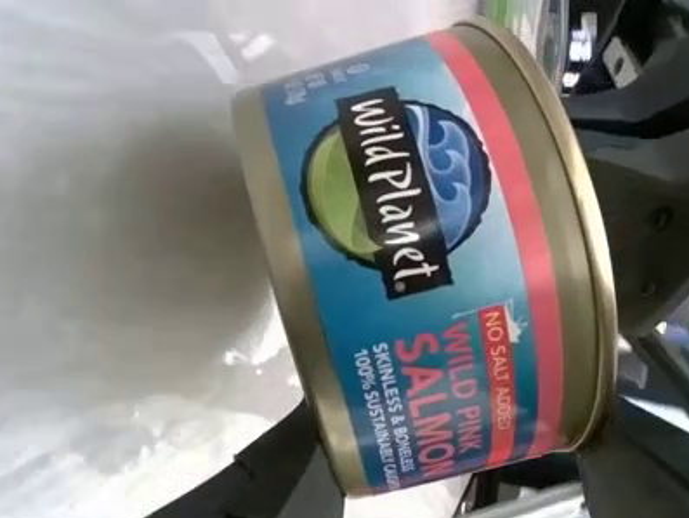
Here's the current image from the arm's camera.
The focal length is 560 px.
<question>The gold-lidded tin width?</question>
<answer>4.3 centimetres.</answer>
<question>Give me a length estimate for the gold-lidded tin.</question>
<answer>6.4 centimetres.</answer>
